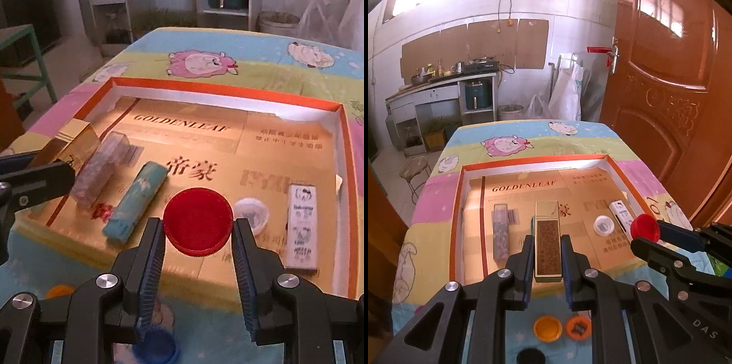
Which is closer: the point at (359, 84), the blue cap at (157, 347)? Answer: the blue cap at (157, 347)
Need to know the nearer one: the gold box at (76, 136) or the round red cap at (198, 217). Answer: the round red cap
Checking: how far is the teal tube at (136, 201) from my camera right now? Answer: 9.6in
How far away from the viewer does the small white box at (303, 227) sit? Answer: 8.2in
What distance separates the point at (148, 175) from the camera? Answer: 10.2in
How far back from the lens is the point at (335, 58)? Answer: 16.9in
